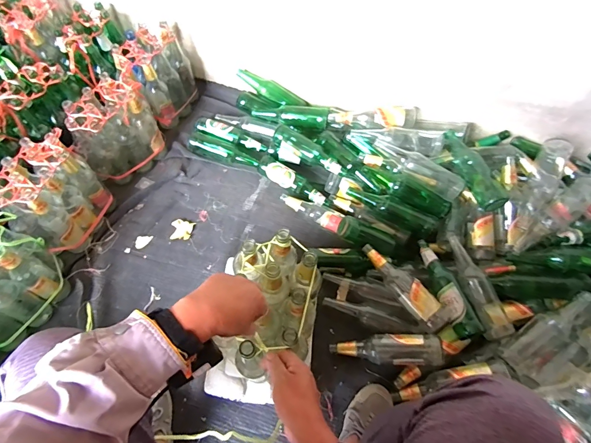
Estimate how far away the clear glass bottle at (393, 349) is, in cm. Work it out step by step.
Endpoints: (329, 349), (444, 351)
Physical size ≈ 28.8 cm
Size in pixels = √((444 − 329)² + (351 − 349)²) = 115 px
Focal length ≈ 340 px
Distance from the camera = focal length × physical size ÷ size in pixels = 340 × 28.8 ÷ 115 = 85.1 cm
